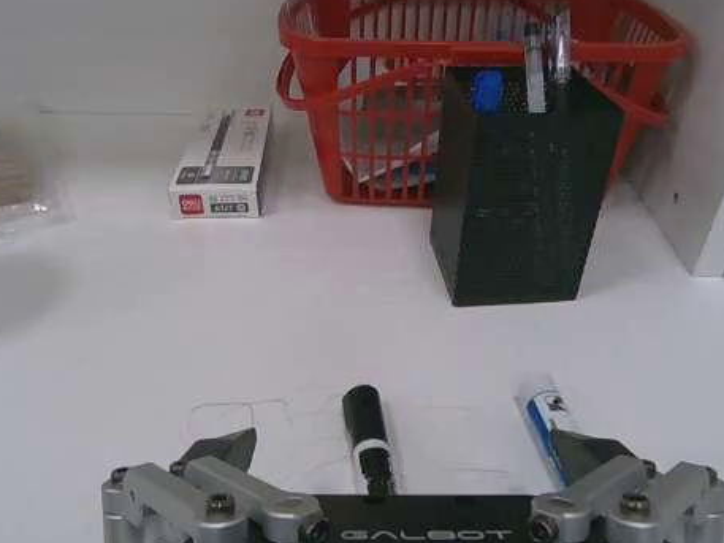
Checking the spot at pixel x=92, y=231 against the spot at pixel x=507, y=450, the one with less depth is the spot at pixel x=507, y=450.
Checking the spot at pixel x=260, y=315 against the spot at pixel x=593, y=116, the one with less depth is the spot at pixel x=593, y=116.
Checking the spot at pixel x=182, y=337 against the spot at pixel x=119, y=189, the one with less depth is the spot at pixel x=182, y=337.
